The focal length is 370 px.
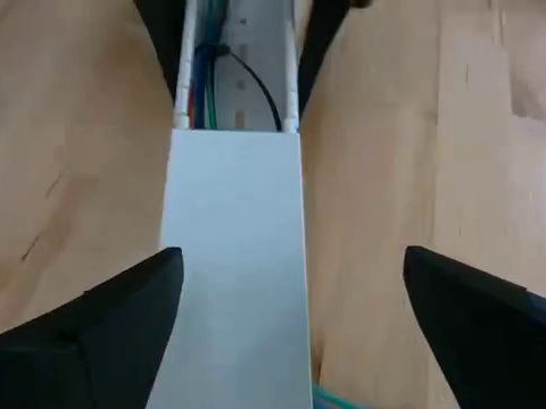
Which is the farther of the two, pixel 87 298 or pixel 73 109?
pixel 73 109

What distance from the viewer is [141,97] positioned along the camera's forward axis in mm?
206

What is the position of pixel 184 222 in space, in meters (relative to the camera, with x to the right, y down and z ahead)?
(-0.030, 0.006, 0.125)

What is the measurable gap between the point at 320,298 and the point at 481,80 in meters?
0.165

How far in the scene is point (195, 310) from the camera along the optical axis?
0.114m

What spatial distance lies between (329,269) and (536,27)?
214 millimetres

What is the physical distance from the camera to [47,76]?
20.8cm

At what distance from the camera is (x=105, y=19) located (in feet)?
0.737

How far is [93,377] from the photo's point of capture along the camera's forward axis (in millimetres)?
61

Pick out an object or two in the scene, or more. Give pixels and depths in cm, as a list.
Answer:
- flat white cover (238, 261): 12.1 cm

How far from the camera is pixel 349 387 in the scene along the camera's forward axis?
158 mm

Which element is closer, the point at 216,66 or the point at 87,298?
the point at 87,298

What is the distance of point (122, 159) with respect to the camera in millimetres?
192

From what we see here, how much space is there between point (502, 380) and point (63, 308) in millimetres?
84

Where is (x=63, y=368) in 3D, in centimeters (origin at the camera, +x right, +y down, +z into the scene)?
(-3.0, 2.4, 5.3)

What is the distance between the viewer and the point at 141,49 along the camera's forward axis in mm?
218

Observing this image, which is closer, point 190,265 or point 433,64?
point 190,265

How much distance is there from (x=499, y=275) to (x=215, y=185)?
0.475 feet
